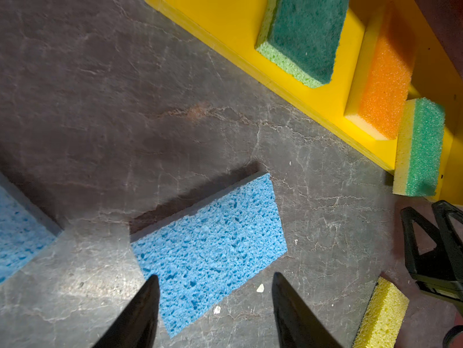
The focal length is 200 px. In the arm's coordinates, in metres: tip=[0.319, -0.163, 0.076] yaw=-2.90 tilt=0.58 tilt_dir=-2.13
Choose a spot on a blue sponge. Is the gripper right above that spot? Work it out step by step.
Blue sponge: pixel (207, 250)
Spot straight below the gripper: (182, 243)
Gap right in the picture ≈ 0.020 m
Gap up in the picture ≈ -0.008 m
Picture right, in the arm's axes = (cos(yaw), sin(yaw)) = (cos(-2.90), sin(-2.90)) = (-0.971, -0.239)
Picture up, in the arm's axes = (-sin(yaw), cos(yaw)) = (0.239, -0.971)
Move = gap right × picture right + gap up × picture up = 0.020 × (-0.971, -0.239) + (-0.008) × (0.239, -0.971) = (-0.021, 0.003) m
New position = tip + move = (0.319, -0.163) + (-0.021, 0.003) = (0.298, -0.160) m
Distance to move = √((-0.021)² + 0.003²) = 0.021 m
Lined up (within 0.02 m)? 0.021 ≥ 0.02, so no
